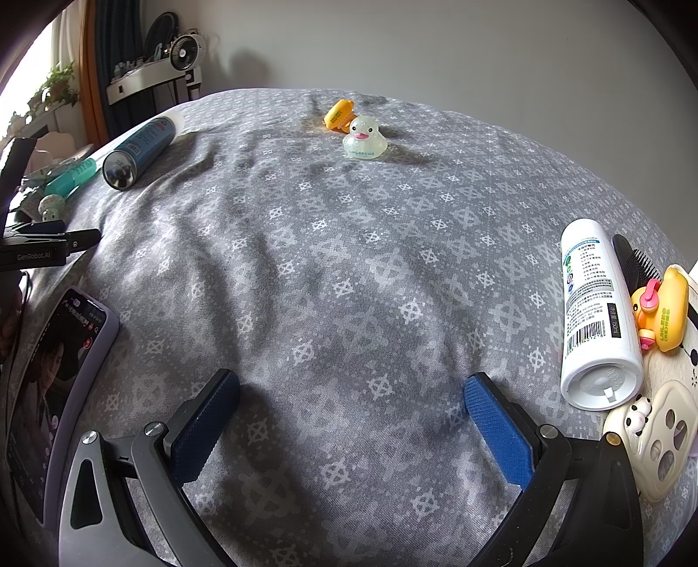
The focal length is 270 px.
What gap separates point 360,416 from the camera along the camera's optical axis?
108 mm

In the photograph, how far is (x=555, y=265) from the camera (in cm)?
16.0

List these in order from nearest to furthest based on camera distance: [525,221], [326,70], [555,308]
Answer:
1. [555,308]
2. [525,221]
3. [326,70]

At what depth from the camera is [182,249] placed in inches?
6.00

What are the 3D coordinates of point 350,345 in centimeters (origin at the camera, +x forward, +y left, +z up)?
(12.6, -0.1, -2.0)

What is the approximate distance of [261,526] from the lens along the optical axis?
78 mm

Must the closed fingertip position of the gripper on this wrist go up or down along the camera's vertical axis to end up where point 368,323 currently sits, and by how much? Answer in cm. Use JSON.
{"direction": "up", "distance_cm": 2.7}

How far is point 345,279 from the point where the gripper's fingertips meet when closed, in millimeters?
52

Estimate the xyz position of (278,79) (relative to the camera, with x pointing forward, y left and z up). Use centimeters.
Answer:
(86.3, 30.6, 98.4)

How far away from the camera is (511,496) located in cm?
8.4

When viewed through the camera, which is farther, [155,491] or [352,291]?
[352,291]

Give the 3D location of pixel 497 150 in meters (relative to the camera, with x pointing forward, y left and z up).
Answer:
(0.268, -0.190, 0.195)

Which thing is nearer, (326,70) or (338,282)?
(338,282)

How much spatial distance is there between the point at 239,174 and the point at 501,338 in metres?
0.238

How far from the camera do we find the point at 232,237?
0.526ft

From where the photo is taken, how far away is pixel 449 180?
0.210 m

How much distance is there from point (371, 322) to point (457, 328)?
0.150ft

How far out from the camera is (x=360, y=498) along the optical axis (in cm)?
8.8

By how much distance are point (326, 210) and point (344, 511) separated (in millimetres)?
176

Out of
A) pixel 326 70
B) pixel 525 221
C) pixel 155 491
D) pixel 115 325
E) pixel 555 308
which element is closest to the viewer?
pixel 155 491

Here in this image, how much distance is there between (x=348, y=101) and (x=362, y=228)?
0.743 ft

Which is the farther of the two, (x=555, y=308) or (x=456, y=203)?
(x=456, y=203)

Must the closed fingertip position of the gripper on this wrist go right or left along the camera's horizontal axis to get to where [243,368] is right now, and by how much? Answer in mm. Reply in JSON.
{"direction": "left", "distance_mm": 50}

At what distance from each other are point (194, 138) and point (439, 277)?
35.0 centimetres

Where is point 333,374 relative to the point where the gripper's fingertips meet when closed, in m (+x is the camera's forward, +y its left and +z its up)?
(-0.011, 0.008, 0.005)

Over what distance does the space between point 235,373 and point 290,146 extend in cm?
23.6

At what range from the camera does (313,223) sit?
17.0 centimetres
